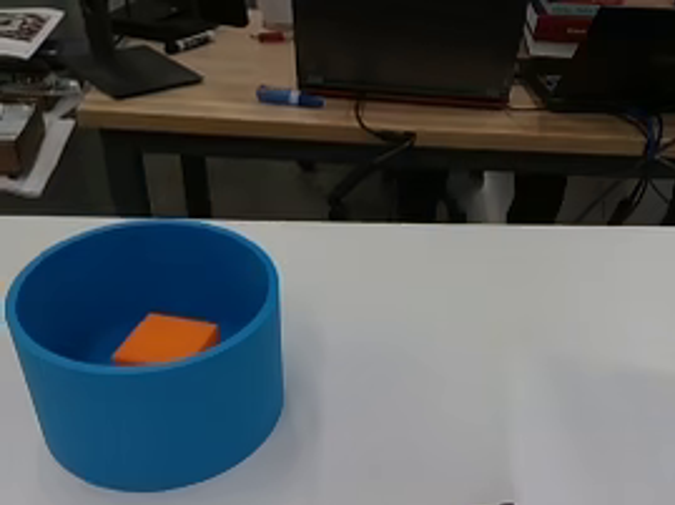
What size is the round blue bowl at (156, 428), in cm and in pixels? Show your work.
Actual span ~ 19.0 cm
Edges: (132, 225), (169, 486)
Span in pixels = sqrt((169 - 132)**2 + (486 - 225)**2) = 264 px
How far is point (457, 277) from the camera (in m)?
0.703
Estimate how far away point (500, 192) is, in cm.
247.5
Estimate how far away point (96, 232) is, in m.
0.538
